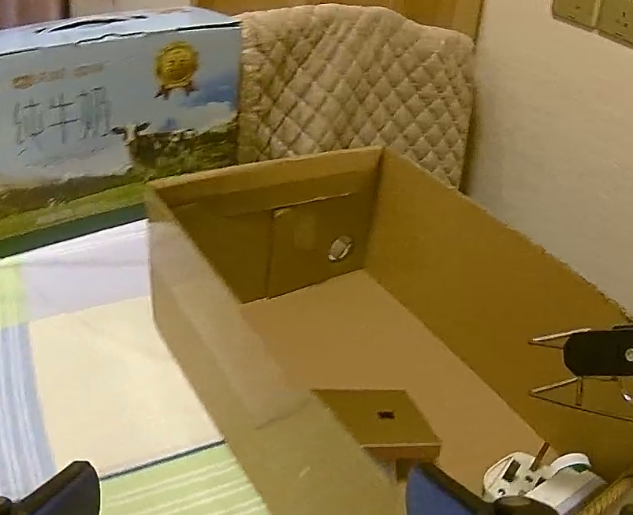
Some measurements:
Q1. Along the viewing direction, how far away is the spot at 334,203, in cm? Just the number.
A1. 48.9

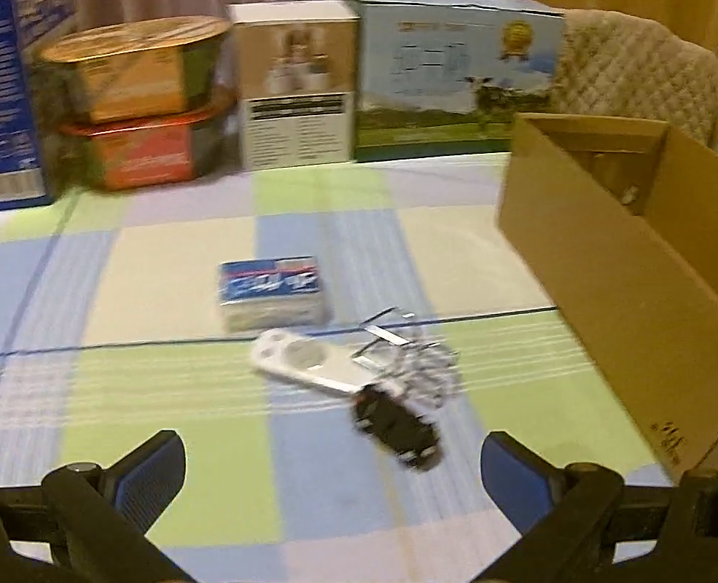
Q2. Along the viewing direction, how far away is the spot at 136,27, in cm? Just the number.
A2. 52.1

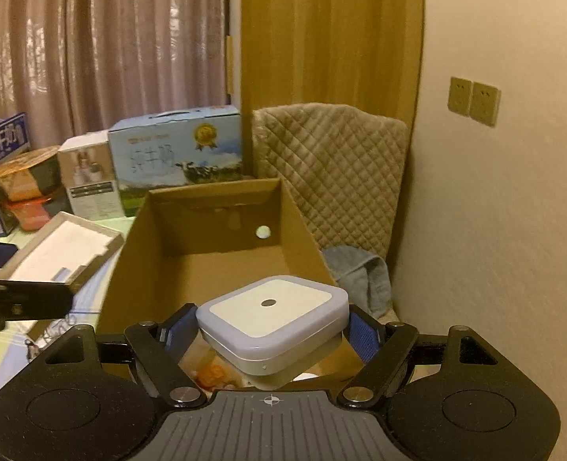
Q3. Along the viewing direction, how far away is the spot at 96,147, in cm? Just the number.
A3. 49.3

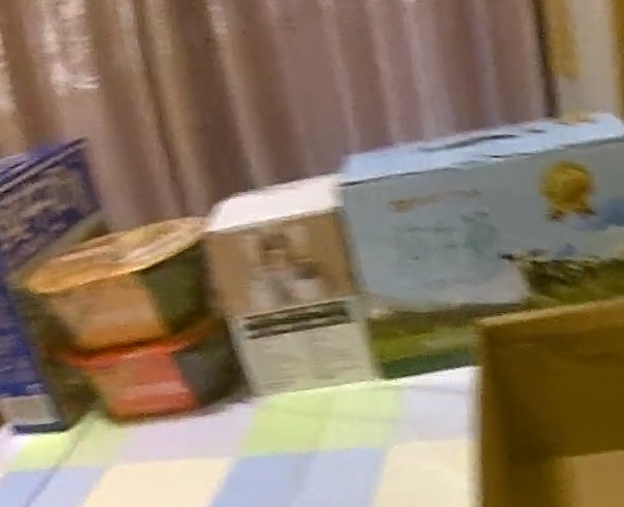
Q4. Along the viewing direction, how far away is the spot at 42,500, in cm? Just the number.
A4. 65.5

